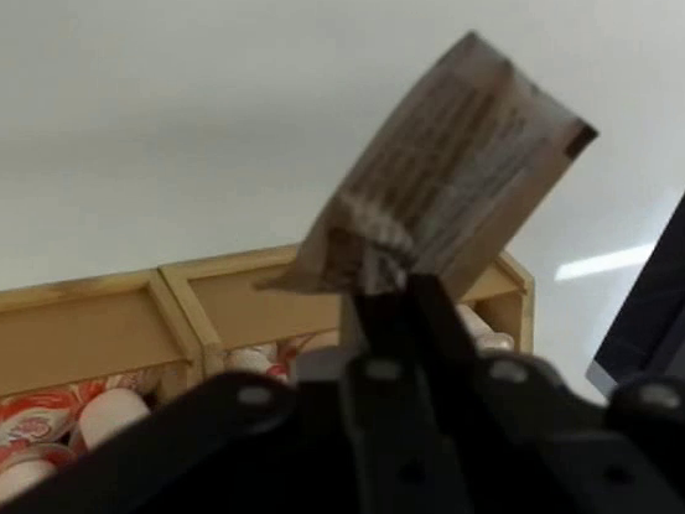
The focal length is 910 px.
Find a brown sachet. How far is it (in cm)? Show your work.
Pixel: (446, 166)
Endpoints: (353, 293), (530, 80)
Apparent span = √((530 - 353)² + (293 - 80)²) = 277 px
Actual span ≈ 4.7 cm
Depth = focal length · actual span / apparent span = 910 · 4.7 / 277 = 15.4 cm
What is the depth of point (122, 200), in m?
0.346
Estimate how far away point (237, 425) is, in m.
0.115
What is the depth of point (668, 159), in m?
0.478
